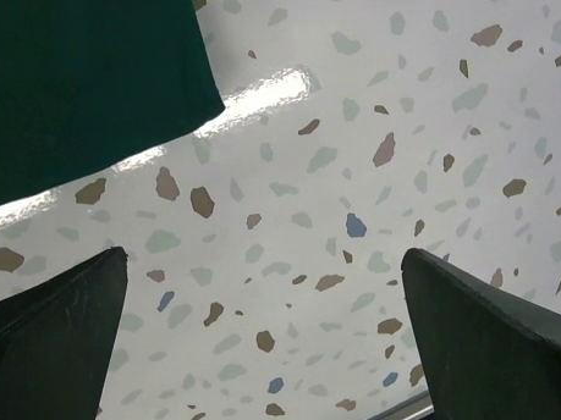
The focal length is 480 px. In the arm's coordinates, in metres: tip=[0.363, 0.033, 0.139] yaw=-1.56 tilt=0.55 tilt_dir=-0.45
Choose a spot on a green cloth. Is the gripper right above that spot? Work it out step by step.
Green cloth: at (37, 55)
Going straight down, the gripper lands at: (205, 150)
Offset right in the image ≈ -0.076 m
Offset up in the image ≈ 0.054 m
Image right, in the arm's axes = (cos(yaw), sin(yaw)) = (cos(-1.56), sin(-1.56)) = (0.011, -1.000)
Image up, in the arm's axes = (-sin(yaw), cos(yaw)) = (1.000, 0.011)
Move = offset right * image right + offset up * image up = -0.076 * (0.011, -1.000) + 0.054 * (1.000, 0.011) = (0.053, 0.077) m
Target = tip + move = (0.363, 0.033) + (0.053, 0.077) = (0.416, 0.110) m
Length of the move = sqrt(0.053^2 + 0.077^2) = 0.093 m
Lined up (within 0.02 m)? 0.093 >= 0.02, so no
